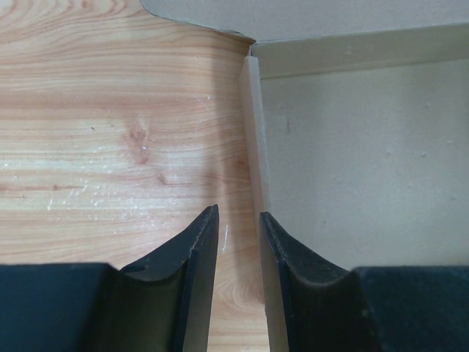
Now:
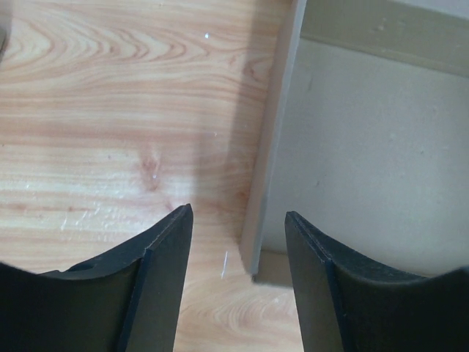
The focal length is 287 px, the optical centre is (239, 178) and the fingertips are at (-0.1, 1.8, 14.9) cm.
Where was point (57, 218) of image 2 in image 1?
[42, 197]
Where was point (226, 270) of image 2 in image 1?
[228, 244]
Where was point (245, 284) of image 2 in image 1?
[247, 258]
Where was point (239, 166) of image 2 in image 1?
[234, 133]
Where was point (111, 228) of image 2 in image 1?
[102, 206]
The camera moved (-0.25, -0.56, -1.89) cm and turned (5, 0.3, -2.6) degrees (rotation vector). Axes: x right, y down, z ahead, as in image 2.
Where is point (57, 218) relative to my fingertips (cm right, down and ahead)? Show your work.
In image 1: (42, 197)
Lens distortion: small
Corrected for the turn = (42, 197) rotated by (-5, -0.3, 2.6) degrees = (37, 213)
Disparity in x = 37 - 57 = -20 px
Pixels from centre = 37 - 239 = -202 px
Depth = (focal length * move right - pixels from centre * move ahead) / disparity = (287 * (-0.25) - (-202) * (-1.89)) / (-20) = (-71.75 - 381.78) / (-20) = -453.53 / (-20) = 22.7 cm
Right of the camera = (x - centre x) * depth / focal length = (57 - 239) * 22.7 / 287 = -14.4 cm
Down from the camera = (y - centre y) * depth / focal length = (218 - 178) * 22.7 / 287 = 3.2 cm
Offset = (right, down, depth) - fingertips = (-14.4, 3.2, 22.7) - (-0.1, 1.8, 14.9) = (-14.3, 1.4, 7.8) cm
Between the fingers? no
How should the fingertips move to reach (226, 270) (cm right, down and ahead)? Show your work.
In image 1: (228, 244)
Lens distortion: small
Corrected for the turn = (228, 244) rotated by (-5, -0.3, 2.6) degrees = (223, 270)
Disparity in x = 223 - 226 = -3 px, too small to triangulate
Depth by eye: about 23.8 cm
Right of the camera = (x - centre x) * depth / focal length = (226 - 239) * 23.8 / 287 = -1.1 cm
Down from the camera = (y - centre y) * depth / focal length = (270 - 178) * 23.8 / 287 = 7.6 cm
Offset = (right, down, depth) - fingertips = (-1.1, 7.6, 23.8) - (-0.1, 1.8, 14.9) = (-1.0, 5.8, 8.9) cm
Between the fingers? no
